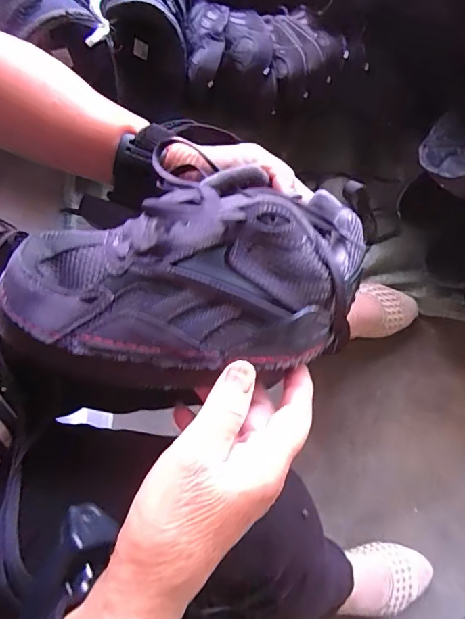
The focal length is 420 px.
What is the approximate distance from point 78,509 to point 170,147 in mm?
254

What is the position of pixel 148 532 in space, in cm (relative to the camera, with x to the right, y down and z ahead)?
(-3.6, 9.5, 18.4)

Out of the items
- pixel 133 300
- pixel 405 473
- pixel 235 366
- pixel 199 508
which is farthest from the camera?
pixel 405 473

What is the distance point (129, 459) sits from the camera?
1.241ft

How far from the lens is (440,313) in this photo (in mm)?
732

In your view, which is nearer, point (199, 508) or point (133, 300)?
point (199, 508)

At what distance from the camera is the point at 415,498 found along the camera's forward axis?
0.665 m

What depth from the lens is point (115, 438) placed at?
0.396m

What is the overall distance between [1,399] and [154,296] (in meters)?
0.172

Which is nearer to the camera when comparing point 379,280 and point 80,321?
point 80,321

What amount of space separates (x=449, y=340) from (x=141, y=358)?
25.39 inches

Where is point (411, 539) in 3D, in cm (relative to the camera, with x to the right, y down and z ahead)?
(27.0, 34.6, 64.5)

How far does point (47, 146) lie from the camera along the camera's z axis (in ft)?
1.114

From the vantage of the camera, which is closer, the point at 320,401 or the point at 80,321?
the point at 80,321

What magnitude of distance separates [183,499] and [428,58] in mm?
658

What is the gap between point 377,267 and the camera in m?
0.764

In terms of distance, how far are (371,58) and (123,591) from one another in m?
0.730

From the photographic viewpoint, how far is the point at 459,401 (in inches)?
28.14

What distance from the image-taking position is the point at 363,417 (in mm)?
699

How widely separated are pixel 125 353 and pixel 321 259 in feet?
0.413

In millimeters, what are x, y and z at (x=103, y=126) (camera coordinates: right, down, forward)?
(-98, -141, 321)

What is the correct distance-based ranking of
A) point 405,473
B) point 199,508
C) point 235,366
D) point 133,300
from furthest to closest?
point 405,473 → point 133,300 → point 235,366 → point 199,508

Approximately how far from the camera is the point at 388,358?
0.725m
